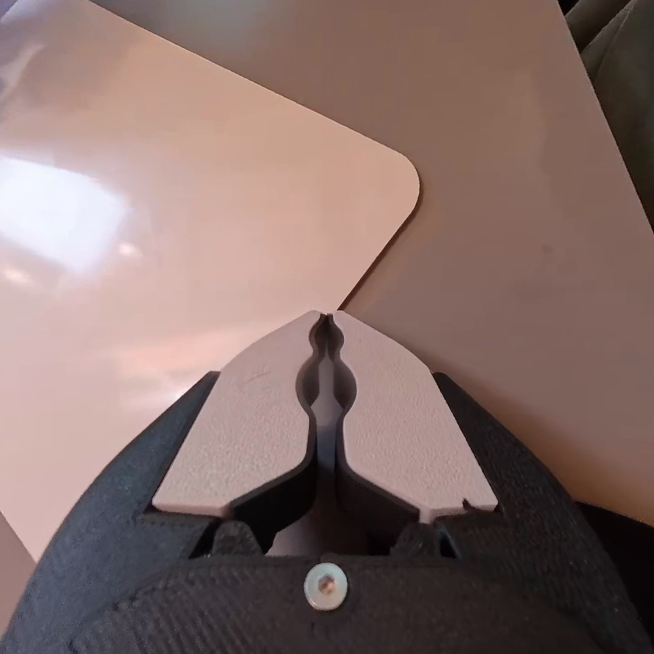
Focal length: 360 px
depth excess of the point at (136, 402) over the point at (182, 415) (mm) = 76
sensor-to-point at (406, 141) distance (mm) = 164
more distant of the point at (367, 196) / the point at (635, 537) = point at (367, 196)
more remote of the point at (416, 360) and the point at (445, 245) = point at (445, 245)
